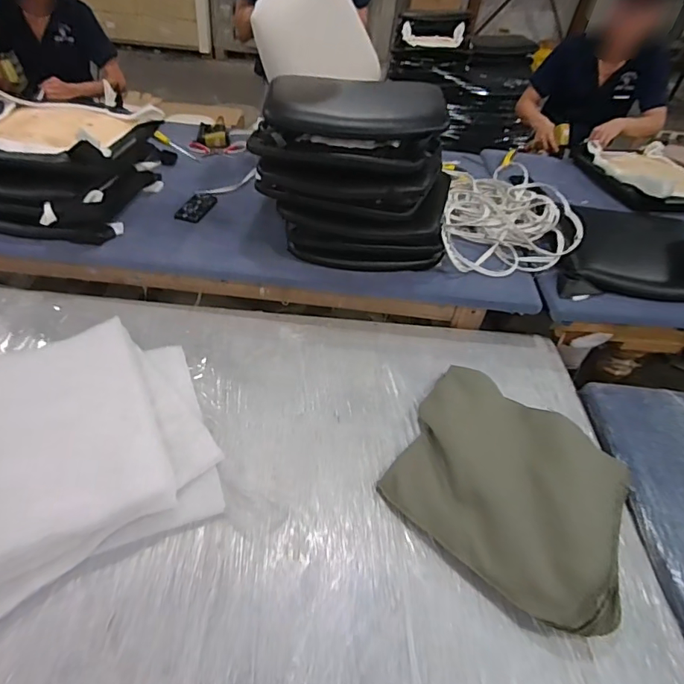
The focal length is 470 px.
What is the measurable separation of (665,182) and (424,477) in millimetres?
1306

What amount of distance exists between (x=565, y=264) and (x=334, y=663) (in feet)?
3.858

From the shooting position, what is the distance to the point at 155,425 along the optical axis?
96.5 centimetres

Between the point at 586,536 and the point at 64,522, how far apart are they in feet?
3.188

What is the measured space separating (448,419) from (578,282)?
0.589 meters

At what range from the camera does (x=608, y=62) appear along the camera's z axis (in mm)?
2015

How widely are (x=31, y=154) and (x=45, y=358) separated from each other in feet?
2.000

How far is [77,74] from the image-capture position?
2.110 metres

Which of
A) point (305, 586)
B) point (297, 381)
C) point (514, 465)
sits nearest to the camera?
point (305, 586)

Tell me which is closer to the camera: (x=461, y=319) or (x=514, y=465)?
(x=514, y=465)

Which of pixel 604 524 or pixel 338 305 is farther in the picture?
pixel 338 305

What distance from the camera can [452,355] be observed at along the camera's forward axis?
1327 millimetres

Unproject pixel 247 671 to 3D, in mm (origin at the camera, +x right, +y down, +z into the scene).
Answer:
(-155, 536, 719)

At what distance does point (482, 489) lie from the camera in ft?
3.197

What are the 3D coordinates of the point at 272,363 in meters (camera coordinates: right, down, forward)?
(-0.190, 0.061, 1.230)

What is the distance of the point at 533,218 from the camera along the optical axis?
153.6 cm

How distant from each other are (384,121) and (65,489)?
1061 millimetres

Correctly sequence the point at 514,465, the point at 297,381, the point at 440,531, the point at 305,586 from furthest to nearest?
the point at 297,381
the point at 514,465
the point at 440,531
the point at 305,586

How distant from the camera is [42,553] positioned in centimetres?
76.2

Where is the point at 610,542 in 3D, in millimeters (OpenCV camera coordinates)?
(504, 384, 912)

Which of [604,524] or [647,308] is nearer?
[604,524]

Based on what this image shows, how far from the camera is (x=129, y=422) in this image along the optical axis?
90.7cm

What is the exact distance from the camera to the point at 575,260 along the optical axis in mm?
1390
